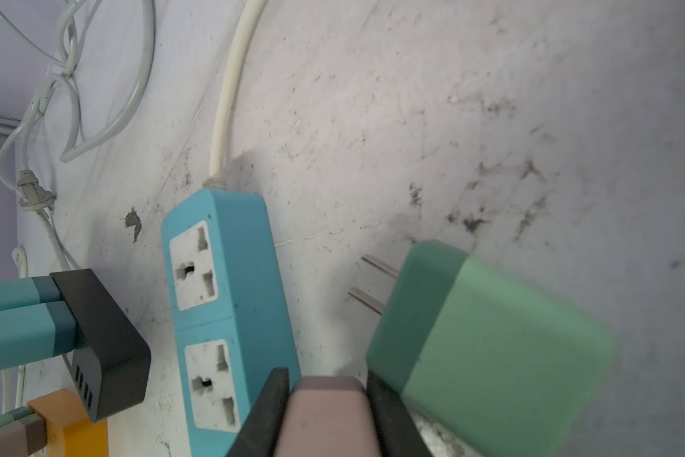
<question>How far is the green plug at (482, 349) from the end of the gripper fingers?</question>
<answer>5.3 centimeters away.</answer>
